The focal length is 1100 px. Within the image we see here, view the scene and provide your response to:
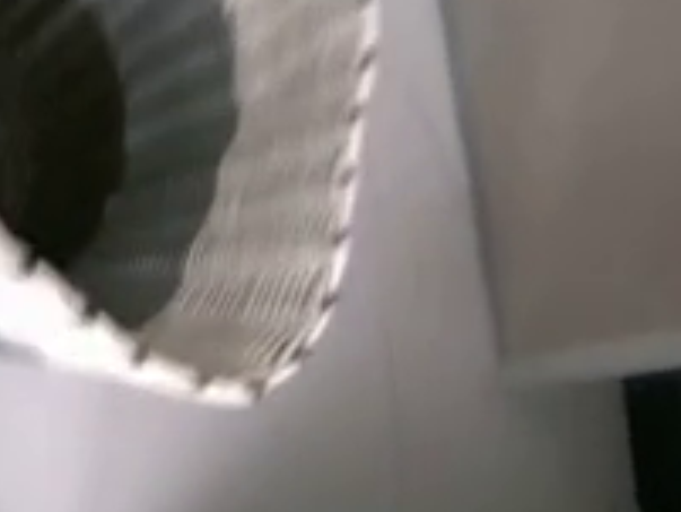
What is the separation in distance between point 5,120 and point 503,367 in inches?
24.97

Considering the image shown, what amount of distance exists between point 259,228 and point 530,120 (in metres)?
0.655

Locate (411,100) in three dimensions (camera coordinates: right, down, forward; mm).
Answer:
(73, -173, 1243)

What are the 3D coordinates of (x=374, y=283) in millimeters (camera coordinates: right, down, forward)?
(30, 29, 1169)

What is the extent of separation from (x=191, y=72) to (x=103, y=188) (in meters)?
0.121

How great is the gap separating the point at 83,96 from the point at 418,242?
1.613 ft

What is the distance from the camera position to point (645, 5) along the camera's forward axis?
1.143m

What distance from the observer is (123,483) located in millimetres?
950

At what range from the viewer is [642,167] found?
3.734 ft

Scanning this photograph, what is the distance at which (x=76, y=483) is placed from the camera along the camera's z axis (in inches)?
36.29

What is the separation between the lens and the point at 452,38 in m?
1.294

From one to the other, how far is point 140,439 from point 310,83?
455 mm

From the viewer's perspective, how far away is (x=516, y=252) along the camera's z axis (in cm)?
123.2

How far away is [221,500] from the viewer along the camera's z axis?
3.314 feet

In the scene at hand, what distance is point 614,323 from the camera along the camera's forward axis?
1.152 m

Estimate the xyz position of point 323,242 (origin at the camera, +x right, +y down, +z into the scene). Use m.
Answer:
(-0.011, -0.007, 0.582)

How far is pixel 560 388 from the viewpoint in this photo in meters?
1.324
